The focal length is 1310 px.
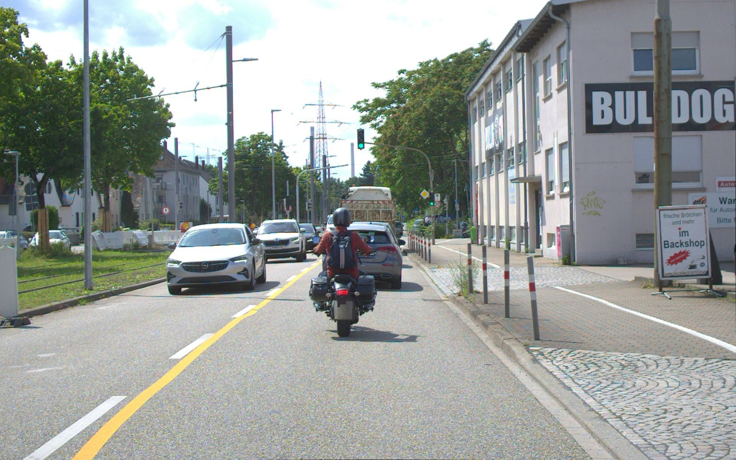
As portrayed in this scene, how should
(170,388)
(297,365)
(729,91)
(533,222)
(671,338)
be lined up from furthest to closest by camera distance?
1. (533,222)
2. (729,91)
3. (671,338)
4. (297,365)
5. (170,388)

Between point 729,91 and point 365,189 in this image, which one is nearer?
point 729,91

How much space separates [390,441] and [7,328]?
11.5 meters

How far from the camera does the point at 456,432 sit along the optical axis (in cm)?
906

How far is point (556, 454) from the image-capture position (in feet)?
27.6

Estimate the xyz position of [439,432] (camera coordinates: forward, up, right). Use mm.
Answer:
(9285, -1454, 519)

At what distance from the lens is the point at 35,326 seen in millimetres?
19112

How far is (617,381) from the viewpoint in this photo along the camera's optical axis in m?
11.8

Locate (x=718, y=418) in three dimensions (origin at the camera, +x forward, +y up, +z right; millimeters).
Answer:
(9463, -1383, 2547)

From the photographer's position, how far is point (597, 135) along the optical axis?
37.2m

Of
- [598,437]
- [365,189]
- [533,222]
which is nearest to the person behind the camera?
[598,437]

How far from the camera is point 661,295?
22.4 m

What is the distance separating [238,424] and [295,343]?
236 inches

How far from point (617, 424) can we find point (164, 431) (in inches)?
126

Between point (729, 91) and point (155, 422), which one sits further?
point (729, 91)

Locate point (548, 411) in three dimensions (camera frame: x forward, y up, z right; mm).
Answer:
(10214, -1441, 1423)

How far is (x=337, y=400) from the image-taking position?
34.9ft

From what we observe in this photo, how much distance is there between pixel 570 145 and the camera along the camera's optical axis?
40356 mm

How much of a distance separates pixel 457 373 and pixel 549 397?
1.78 meters

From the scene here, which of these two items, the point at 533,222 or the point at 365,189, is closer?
the point at 533,222

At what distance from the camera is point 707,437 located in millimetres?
8778

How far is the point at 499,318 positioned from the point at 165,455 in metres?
10.7

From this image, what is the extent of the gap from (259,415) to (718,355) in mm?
5498
